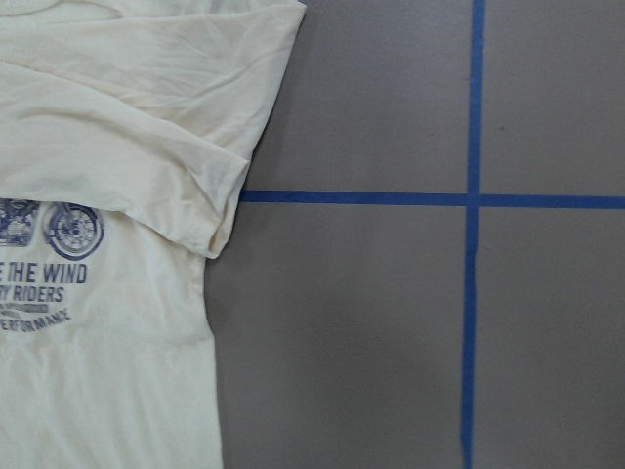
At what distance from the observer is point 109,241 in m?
0.388

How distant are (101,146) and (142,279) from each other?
11.9 cm

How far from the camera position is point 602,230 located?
1.147 ft

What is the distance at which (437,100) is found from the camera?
35.9 cm

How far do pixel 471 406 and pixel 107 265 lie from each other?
1.061 ft

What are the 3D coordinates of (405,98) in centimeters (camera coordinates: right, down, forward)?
(7.4, -10.8, 36.2)

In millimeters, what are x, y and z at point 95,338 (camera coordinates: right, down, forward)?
(-188, 91, 388)

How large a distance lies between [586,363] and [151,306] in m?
0.353

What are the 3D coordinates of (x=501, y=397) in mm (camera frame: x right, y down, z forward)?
(149, 131, 359)

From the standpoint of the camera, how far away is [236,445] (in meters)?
0.381

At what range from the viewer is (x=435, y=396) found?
0.364m

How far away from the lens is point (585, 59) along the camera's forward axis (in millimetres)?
348

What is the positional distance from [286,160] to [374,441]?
24.1cm

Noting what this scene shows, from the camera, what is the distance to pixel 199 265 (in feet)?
1.251

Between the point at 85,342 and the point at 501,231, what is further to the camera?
the point at 85,342

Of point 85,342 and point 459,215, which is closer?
point 459,215

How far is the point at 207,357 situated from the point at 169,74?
23.9 cm

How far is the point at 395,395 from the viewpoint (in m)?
0.367

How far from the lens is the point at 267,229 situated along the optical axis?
0.376 m

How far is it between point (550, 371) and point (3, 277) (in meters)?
0.464
